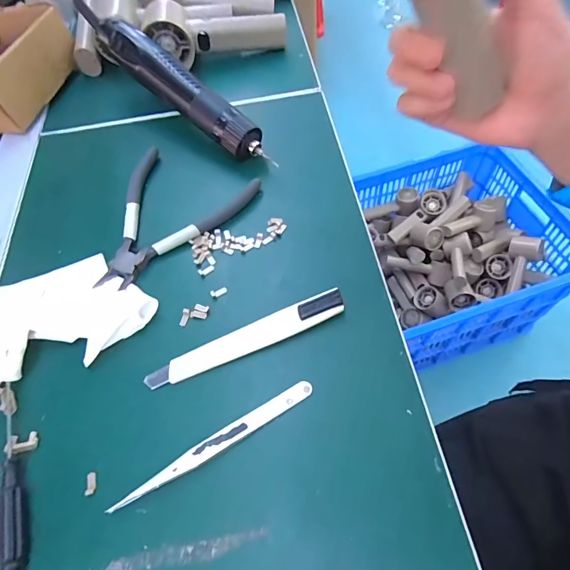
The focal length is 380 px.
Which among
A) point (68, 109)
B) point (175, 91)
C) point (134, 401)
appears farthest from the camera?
point (68, 109)

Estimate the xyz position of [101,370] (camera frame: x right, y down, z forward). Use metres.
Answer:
(-0.125, 0.058, 0.261)

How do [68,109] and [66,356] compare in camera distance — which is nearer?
[66,356]

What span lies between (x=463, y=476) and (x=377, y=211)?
2.474ft

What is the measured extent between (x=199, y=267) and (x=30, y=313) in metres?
0.12

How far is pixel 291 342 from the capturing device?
26.4 centimetres

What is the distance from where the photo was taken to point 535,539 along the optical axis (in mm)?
275

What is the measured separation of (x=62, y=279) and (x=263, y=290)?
154 millimetres

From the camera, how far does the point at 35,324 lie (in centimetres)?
27.1

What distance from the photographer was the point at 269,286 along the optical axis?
288mm

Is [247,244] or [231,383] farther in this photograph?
[247,244]

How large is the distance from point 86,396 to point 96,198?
0.624 feet

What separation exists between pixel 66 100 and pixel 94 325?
0.30m

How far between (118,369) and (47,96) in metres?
0.34

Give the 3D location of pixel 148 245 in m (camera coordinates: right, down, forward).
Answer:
(-0.110, -0.031, 0.307)

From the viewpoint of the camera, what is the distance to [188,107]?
1.161 ft

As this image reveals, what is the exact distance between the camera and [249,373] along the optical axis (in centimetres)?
25.6

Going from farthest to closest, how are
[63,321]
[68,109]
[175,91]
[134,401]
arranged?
[68,109], [175,91], [63,321], [134,401]

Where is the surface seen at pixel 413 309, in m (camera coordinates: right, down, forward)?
(0.300, 0.058, 0.893)

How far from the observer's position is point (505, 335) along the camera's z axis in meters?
0.93

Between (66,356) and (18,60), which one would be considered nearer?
(66,356)

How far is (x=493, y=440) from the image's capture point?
1.135 ft

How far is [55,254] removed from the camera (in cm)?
31.5
